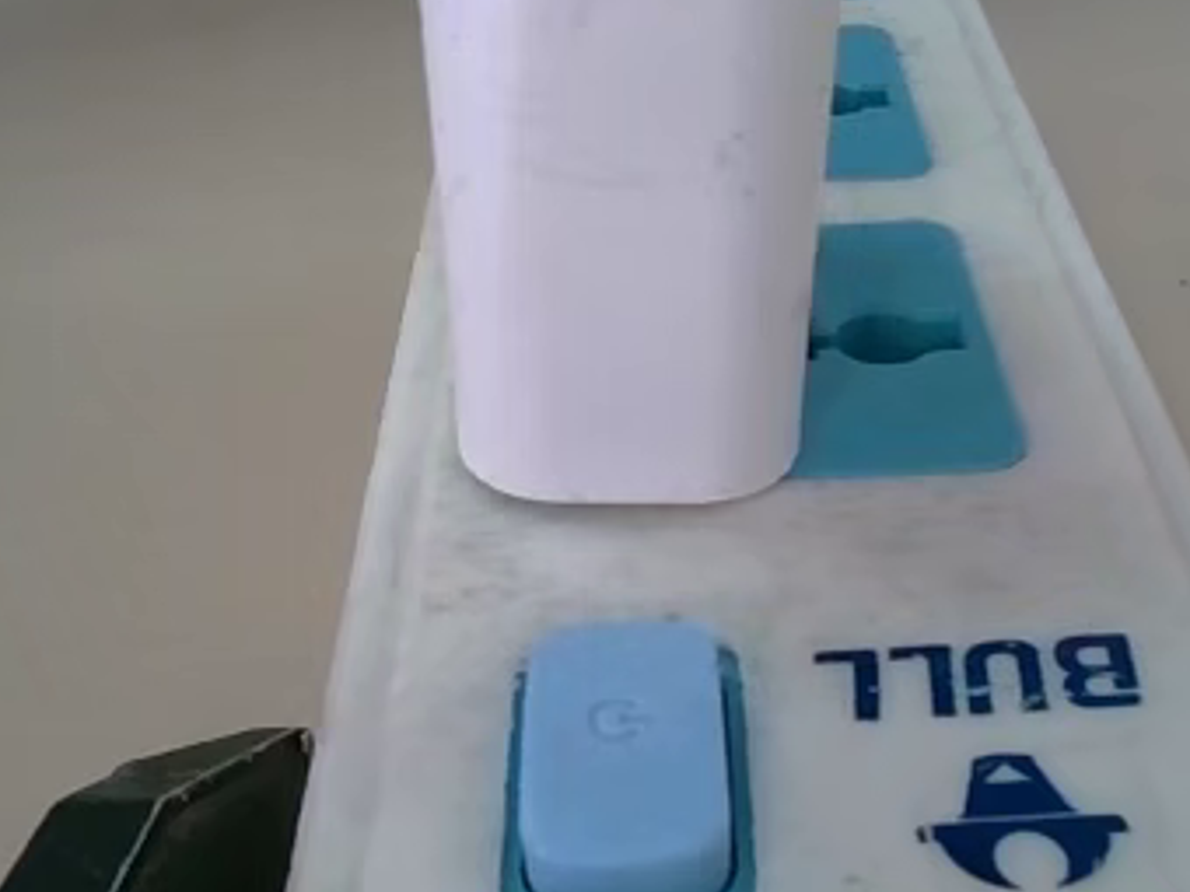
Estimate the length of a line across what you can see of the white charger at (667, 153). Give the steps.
Real size ≈ 2.2 cm
Endpoints: (432, 153), (820, 153)
Size in pixels = 820 − 432 = 388 px
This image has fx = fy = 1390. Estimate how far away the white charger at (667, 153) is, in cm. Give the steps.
Distance = focal length × real size / size in pixels = 1390 × 2.2 / 388 = 7.9 cm
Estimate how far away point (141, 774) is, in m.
0.083
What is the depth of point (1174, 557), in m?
0.086
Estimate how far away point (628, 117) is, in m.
0.074
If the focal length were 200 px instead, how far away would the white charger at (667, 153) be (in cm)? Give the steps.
Distance = focal length × real size / size in pixels = 200 × 2.2 / 388 = 1.1 cm
